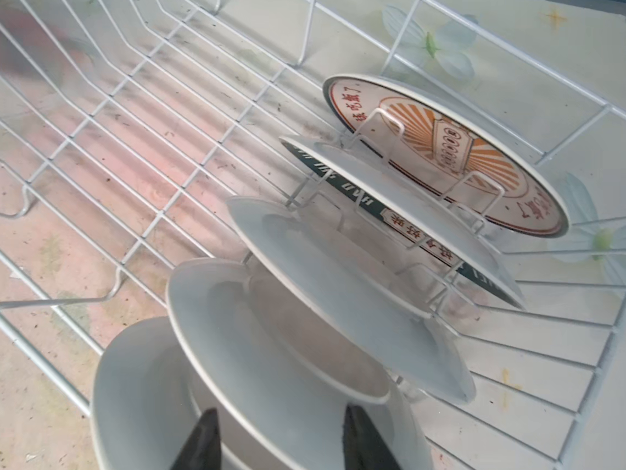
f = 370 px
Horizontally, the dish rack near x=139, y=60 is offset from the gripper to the left.
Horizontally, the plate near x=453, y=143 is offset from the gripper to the right.
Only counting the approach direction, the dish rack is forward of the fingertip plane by thirty-six centimetres.
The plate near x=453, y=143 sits twenty-four centimetres from the camera.
